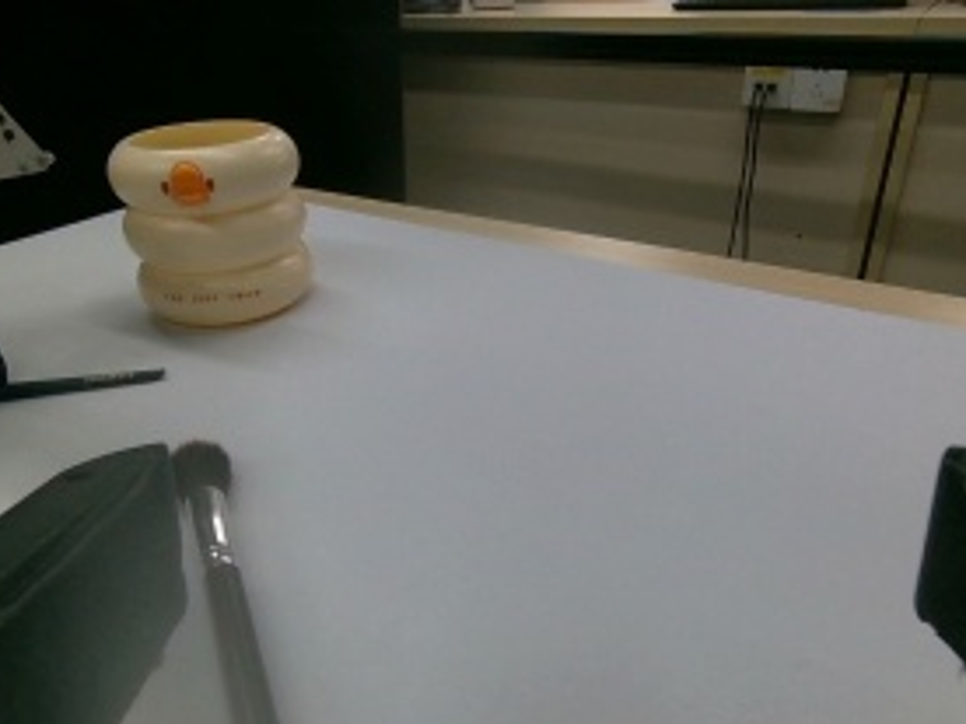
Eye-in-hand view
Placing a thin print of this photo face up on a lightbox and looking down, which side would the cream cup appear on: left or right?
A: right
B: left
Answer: B
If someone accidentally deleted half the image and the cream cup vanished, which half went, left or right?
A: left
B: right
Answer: A
